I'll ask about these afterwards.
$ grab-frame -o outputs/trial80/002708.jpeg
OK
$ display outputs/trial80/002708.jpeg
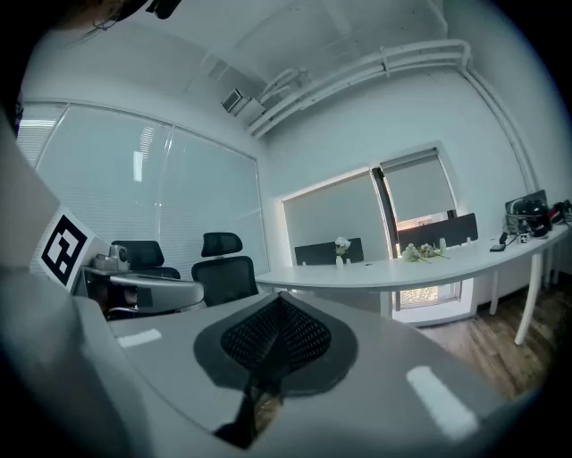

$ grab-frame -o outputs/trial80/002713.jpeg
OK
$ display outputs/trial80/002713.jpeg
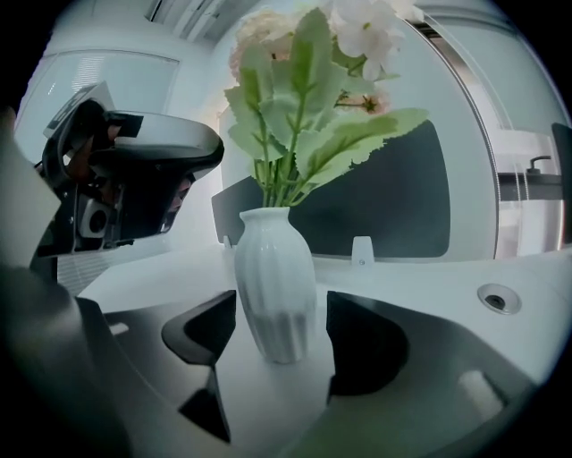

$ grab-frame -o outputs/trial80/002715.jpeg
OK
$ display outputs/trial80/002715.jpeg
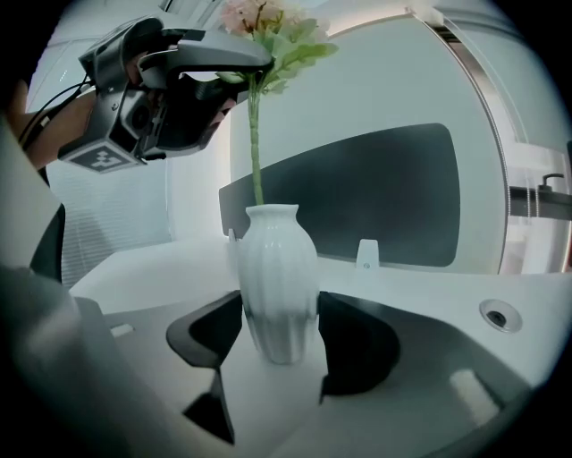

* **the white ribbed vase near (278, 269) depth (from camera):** 8 centimetres
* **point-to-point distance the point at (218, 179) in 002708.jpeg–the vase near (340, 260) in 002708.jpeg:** 146 centimetres
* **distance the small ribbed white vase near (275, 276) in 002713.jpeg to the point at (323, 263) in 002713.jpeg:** 22 centimetres
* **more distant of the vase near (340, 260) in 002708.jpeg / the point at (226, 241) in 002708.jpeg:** the vase near (340, 260) in 002708.jpeg
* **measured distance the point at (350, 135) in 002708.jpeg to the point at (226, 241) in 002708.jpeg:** 171 centimetres
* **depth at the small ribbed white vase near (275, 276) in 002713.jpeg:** 8 centimetres
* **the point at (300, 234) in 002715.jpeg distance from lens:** 9 centimetres
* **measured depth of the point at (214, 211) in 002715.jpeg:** 80 centimetres
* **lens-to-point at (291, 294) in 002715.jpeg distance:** 8 centimetres
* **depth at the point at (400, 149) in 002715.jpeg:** 16 centimetres
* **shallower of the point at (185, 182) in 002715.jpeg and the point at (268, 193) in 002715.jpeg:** the point at (268, 193) in 002715.jpeg
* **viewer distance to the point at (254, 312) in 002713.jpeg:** 8 centimetres
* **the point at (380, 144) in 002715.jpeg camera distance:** 18 centimetres
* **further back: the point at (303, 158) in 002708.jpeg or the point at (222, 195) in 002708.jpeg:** the point at (303, 158) in 002708.jpeg
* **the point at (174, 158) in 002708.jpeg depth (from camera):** 97 centimetres
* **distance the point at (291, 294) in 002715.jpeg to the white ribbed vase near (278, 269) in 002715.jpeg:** 2 centimetres
